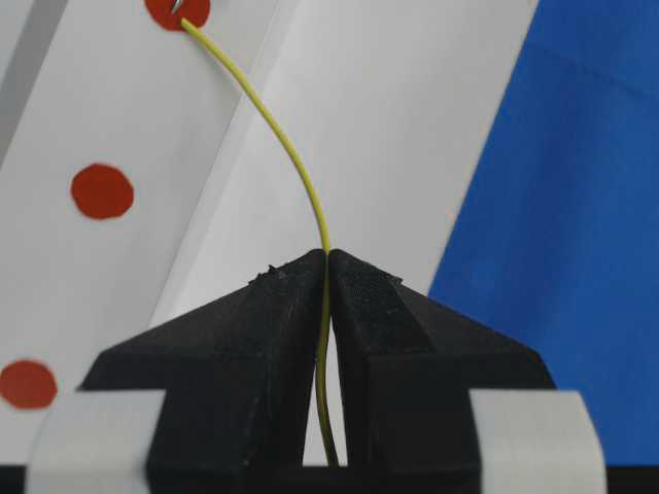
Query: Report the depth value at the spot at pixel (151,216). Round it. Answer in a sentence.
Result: The spot at pixel (151,216) lies at roughly 19 centimetres from the camera.
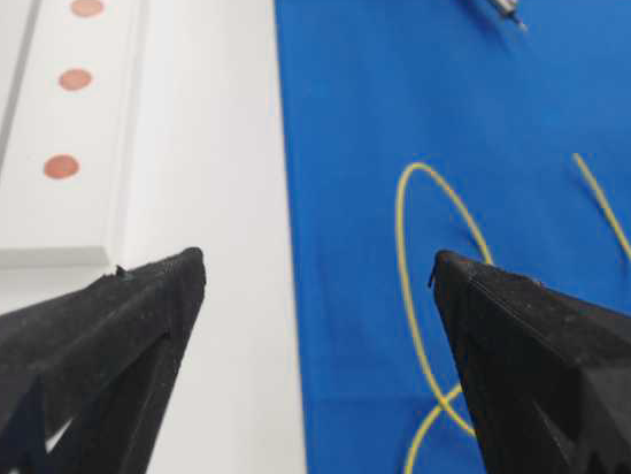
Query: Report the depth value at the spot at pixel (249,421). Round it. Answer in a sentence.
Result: The spot at pixel (249,421) lies at roughly 32 centimetres from the camera.
